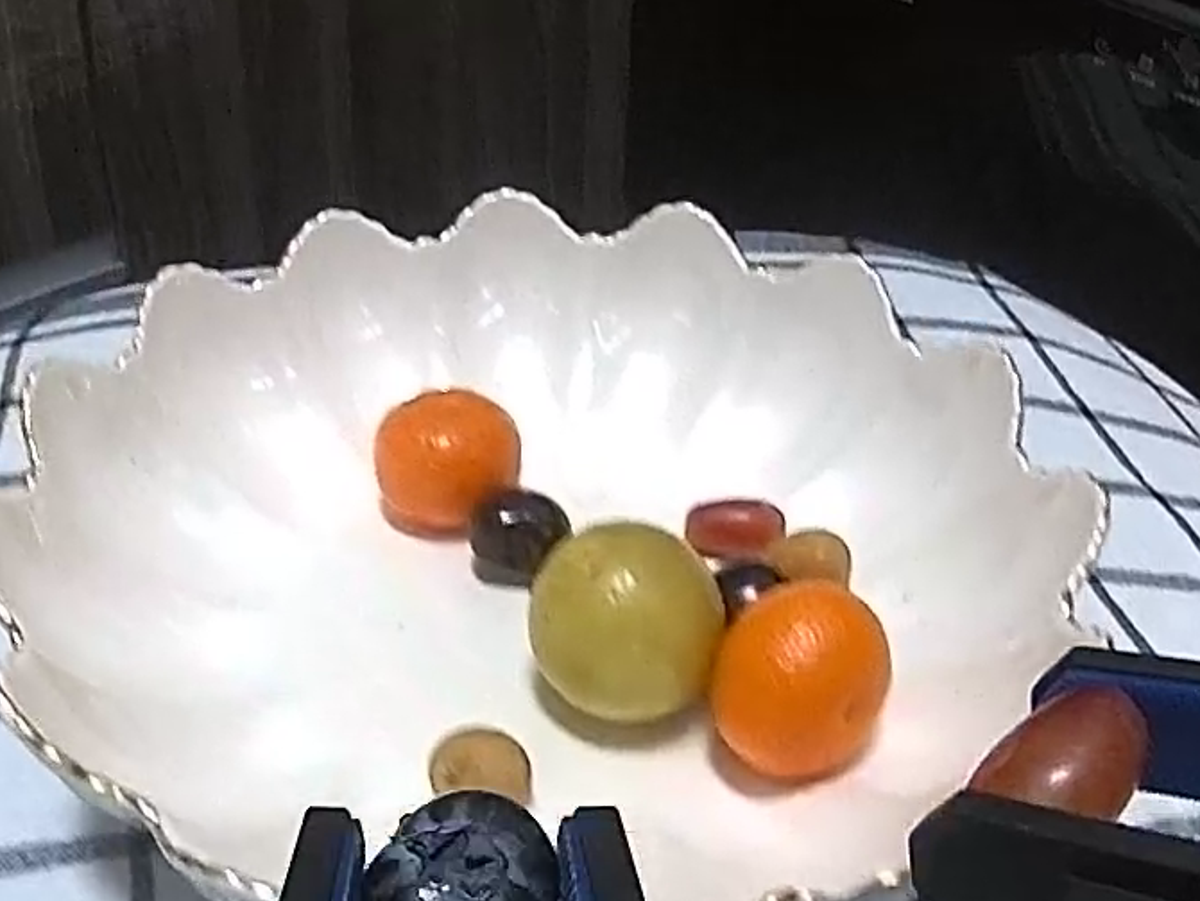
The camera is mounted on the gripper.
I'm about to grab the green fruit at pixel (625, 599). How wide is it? 0.044 m
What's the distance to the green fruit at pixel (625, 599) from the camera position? 0.246 m
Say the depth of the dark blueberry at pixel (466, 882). 0.114 m
